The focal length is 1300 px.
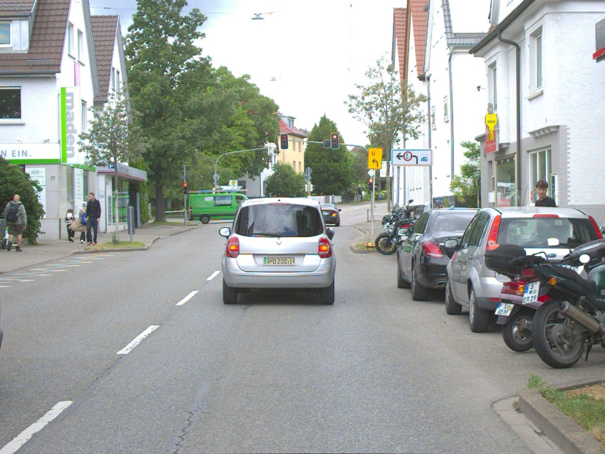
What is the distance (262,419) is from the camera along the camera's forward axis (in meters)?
9.11

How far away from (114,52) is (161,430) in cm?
6078

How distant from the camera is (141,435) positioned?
8.57 m

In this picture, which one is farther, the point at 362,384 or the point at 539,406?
the point at 362,384

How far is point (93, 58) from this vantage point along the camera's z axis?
5908cm

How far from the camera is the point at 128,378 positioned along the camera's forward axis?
11221 millimetres

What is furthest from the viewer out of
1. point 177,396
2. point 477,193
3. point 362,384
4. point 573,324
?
point 477,193

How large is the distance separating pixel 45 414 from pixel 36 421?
1.03 ft

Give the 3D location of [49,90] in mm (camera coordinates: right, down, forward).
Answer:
(-10197, -5467, 52264)

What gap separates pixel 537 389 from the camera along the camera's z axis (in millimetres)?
10582

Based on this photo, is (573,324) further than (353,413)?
Yes

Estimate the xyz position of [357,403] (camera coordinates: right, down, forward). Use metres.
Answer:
(0.42, 1.33, 9.85)

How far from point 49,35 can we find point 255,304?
3630 centimetres

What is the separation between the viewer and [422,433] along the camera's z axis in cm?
859

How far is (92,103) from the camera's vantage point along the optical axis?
5264 centimetres

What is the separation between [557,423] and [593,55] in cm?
2338

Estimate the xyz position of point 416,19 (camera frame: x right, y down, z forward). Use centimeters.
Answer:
(688, -1235, 7774)

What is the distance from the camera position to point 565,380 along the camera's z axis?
36.5 ft

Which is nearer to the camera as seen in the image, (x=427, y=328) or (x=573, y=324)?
(x=573, y=324)

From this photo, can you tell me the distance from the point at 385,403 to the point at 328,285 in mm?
8448

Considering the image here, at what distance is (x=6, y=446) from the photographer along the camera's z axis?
27.1 ft

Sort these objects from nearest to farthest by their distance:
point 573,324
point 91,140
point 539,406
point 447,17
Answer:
1. point 539,406
2. point 573,324
3. point 91,140
4. point 447,17

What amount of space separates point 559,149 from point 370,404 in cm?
2366
